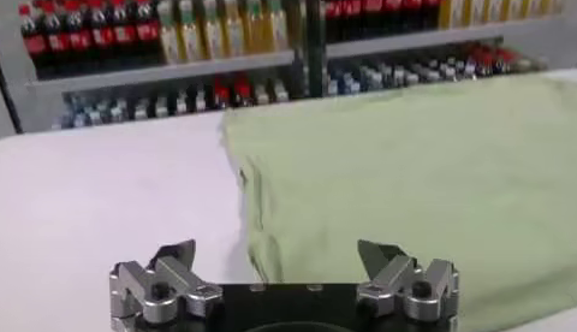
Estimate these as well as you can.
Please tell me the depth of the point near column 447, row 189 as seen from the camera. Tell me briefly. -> Around 381 mm.
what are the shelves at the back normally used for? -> they're normally used for storing and displaying things, like drinks in a shop.
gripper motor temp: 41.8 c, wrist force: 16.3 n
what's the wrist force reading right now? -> 16.3 n
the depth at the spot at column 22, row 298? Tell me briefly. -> Estimated at 298 mm.
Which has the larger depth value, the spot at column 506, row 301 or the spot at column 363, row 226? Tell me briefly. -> My answer is the spot at column 363, row 226.
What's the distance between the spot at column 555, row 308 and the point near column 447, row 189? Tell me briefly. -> Around 129 mm.
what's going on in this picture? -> a robot gripper is facing a white table with a light green cloth on it, and there are shelves of bottled drinks behind.
